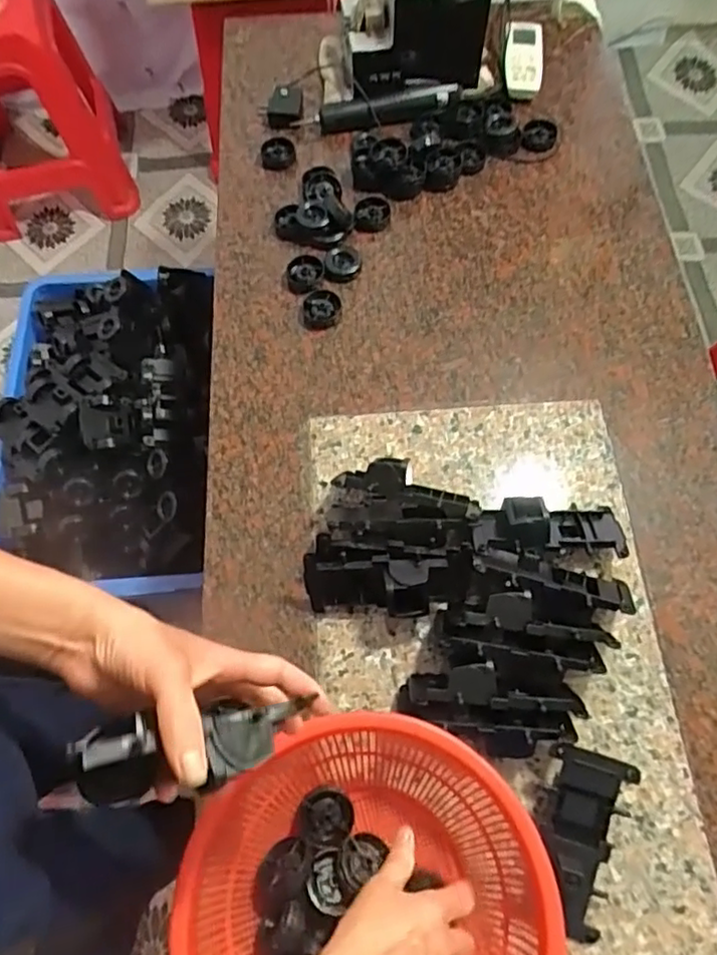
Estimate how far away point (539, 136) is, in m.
0.891
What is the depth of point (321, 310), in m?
0.766
